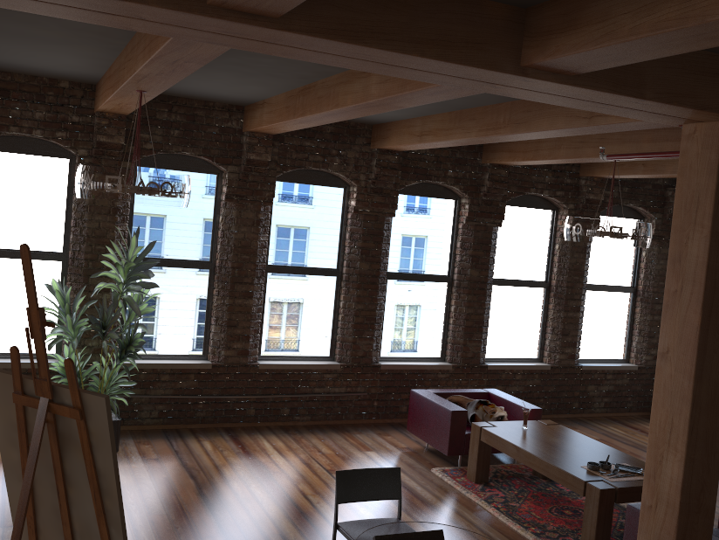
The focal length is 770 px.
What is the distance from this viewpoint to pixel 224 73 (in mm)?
6094

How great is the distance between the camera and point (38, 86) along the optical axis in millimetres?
7185

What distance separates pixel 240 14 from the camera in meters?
3.03

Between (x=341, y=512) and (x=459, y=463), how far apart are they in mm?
1802

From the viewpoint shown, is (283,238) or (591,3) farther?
(283,238)

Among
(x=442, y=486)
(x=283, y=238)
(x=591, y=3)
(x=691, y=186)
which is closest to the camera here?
(x=591, y=3)

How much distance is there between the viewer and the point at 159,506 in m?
6.01

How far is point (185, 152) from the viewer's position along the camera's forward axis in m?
7.79

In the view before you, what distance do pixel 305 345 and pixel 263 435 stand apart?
1155 mm

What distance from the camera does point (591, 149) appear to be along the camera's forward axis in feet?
24.4

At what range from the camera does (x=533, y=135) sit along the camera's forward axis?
610 cm

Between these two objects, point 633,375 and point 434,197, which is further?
point 633,375

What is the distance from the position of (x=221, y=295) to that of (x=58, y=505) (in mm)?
4818

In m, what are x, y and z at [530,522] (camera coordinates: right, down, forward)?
(1.38, 2.05, 6.31)

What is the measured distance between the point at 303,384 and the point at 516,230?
337cm

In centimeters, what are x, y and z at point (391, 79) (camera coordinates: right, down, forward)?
(20, -119, 481)

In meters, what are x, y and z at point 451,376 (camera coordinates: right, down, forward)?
(1.11, 1.28, 9.37)

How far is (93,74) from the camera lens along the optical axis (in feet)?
22.2

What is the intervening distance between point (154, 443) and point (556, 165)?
5758mm

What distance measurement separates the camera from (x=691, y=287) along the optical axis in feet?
14.5

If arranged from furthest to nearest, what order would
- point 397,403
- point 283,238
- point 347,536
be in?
point 397,403 → point 283,238 → point 347,536

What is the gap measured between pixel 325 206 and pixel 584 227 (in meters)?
2.93

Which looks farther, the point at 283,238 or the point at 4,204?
the point at 283,238
